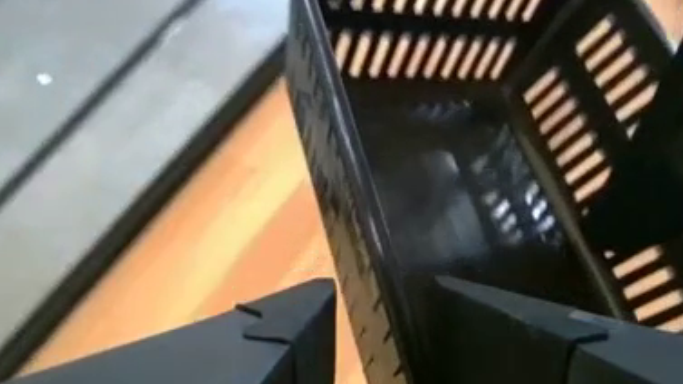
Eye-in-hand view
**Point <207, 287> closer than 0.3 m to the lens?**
No

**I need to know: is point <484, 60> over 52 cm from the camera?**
No

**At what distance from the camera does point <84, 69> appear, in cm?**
214 cm

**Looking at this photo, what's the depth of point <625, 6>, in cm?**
22 cm

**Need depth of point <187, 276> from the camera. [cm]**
53 cm

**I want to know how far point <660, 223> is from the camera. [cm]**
19 cm

